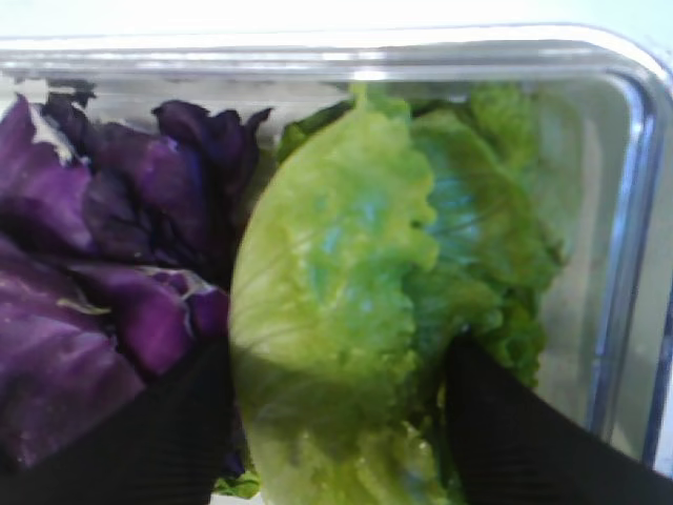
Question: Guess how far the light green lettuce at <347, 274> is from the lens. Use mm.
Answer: 92 mm.

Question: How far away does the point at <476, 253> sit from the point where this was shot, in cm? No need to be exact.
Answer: 10 cm.

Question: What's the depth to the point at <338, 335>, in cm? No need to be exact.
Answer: 9 cm.

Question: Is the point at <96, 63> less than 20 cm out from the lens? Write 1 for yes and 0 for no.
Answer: 1

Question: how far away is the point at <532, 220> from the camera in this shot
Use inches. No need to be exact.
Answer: 4 in.

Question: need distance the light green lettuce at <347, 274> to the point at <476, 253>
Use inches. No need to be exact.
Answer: 1 in.

